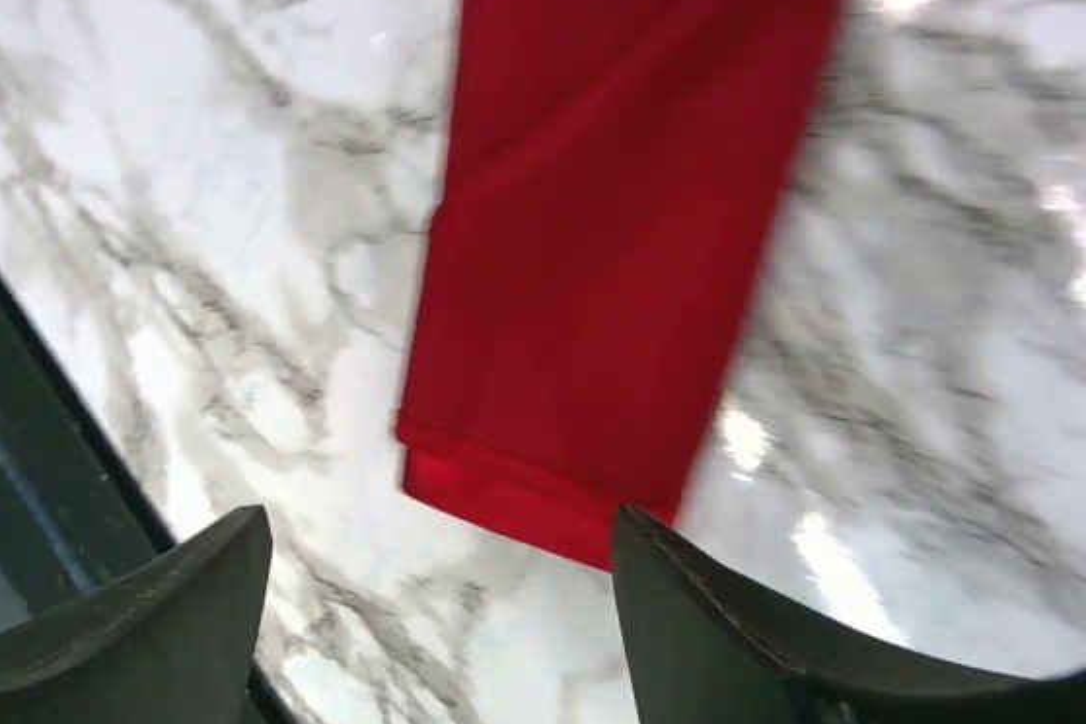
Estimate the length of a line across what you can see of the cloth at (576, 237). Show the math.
Real size ≈ 8.0 cm
Opposite edges: (434, 215), (758, 265)
Apparent size = √((758 − 434)² + (265 − 215)²) = 328 px
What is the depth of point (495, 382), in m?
0.208
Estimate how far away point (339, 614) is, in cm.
29.4
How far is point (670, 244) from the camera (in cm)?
17.9
